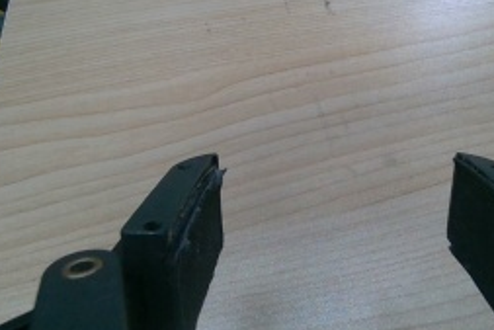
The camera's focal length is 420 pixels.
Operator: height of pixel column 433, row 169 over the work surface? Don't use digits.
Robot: zero inches
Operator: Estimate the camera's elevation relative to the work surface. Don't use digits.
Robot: six inches
